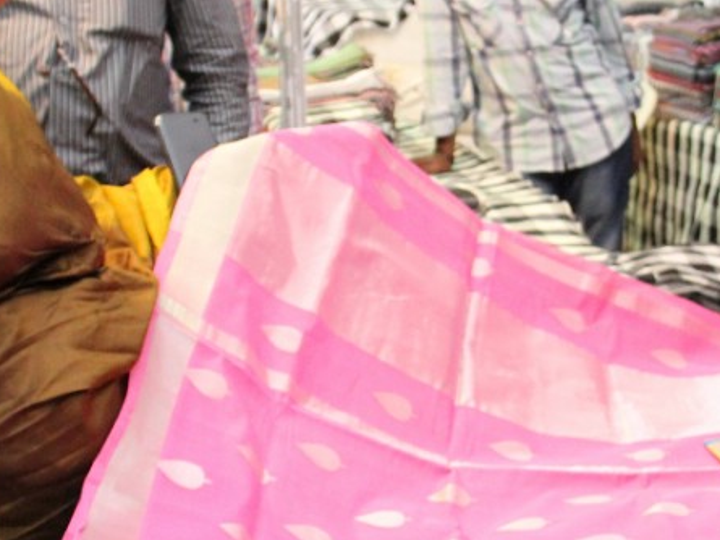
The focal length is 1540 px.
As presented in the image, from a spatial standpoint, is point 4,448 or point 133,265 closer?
point 4,448

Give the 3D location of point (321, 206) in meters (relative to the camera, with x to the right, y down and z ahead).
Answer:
(-0.06, -0.10, 2.28)

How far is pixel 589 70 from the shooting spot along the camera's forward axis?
413cm

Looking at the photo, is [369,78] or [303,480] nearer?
[303,480]

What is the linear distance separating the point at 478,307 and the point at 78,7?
81 centimetres

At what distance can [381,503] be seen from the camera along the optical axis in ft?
6.26

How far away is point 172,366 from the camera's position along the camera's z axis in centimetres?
184

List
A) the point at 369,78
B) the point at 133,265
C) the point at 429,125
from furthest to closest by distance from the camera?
the point at 369,78
the point at 429,125
the point at 133,265

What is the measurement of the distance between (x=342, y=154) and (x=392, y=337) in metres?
0.33

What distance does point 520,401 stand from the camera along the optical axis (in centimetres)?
219

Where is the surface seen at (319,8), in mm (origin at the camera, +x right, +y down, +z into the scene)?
(-165, -1073, 6295)

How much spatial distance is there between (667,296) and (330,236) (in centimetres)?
57

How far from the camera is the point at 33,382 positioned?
1.64m

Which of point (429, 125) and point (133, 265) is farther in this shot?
point (429, 125)

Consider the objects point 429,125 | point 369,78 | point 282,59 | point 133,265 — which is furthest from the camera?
point 369,78

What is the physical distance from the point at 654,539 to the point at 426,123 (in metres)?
2.57

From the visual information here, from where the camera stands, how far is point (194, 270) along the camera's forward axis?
1999 mm

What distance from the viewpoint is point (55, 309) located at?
1700mm

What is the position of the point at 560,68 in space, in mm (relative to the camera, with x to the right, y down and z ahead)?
(541, -543, 4112)

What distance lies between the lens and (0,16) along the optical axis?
2.45 m

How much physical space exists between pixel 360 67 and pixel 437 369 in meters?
3.47

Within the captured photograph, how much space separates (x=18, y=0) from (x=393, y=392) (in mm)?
909

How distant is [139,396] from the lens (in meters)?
1.76
